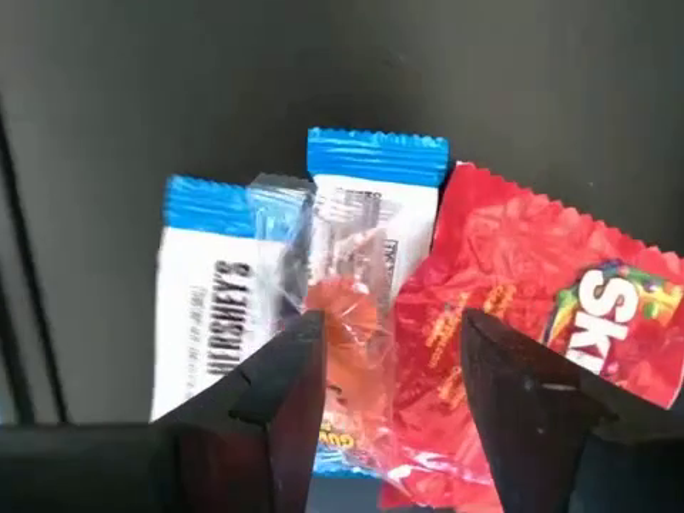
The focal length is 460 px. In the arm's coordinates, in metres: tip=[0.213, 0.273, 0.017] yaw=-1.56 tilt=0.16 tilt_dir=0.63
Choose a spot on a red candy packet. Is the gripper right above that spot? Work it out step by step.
Red candy packet: pixel (602, 297)
Going straight down, the gripper lands at: (395, 332)
Error right in the picture ≈ 0.050 m
Error up in the picture ≈ 0.007 m
Picture right, in the arm's axes = (cos(yaw), sin(yaw)) = (cos(-1.56), sin(-1.56)) = (0.011, -1.000)
Picture up, in the arm's axes = (-sin(yaw), cos(yaw)) = (1.000, 0.011)
Move = error right × picture right + error up × picture up = 0.050 × (0.011, -1.000) + 0.007 × (1.000, 0.011) = (0.008, -0.050) m
Target = tip + move = (0.213, 0.273) + (0.008, -0.050) = (0.221, 0.223) m
Length of the move = √(0.008² + (-0.050)²) = 0.051 m
Lined up (within 0.02 m)? 0.051 ≥ 0.02, so no
